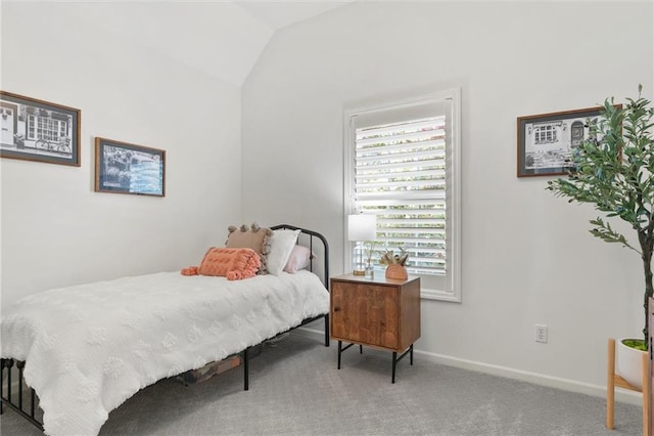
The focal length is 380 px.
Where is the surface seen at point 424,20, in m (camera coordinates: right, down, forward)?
(0.80, -1.61, 3.09)

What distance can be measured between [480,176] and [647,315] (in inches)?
53.1

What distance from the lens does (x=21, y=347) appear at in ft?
6.27

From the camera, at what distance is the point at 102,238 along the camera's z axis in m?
2.97

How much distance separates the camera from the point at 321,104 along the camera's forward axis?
12.0ft

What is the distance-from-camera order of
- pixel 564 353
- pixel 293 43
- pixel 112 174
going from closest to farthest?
pixel 564 353 → pixel 112 174 → pixel 293 43

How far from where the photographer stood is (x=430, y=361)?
9.98ft

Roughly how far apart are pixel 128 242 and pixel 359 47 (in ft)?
8.65

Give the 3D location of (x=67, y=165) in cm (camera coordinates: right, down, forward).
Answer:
(-189, -38, 275)

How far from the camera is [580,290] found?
2525mm

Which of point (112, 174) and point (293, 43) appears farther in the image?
point (293, 43)

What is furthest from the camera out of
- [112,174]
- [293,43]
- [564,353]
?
[293,43]

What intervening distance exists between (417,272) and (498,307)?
0.65m

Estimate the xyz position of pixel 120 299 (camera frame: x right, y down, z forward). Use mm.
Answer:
(-1158, 455, 2107)

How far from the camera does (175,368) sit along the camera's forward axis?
2.05 meters

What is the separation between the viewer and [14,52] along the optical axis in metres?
2.49

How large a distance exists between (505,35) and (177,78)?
2.86 metres

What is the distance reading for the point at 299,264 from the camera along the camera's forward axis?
336 cm

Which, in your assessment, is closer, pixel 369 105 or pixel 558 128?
pixel 558 128

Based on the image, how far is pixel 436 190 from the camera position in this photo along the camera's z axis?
3.04 meters

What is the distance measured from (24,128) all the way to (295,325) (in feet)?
7.68

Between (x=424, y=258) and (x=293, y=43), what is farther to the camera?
(x=293, y=43)

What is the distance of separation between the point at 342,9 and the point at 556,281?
2.92m
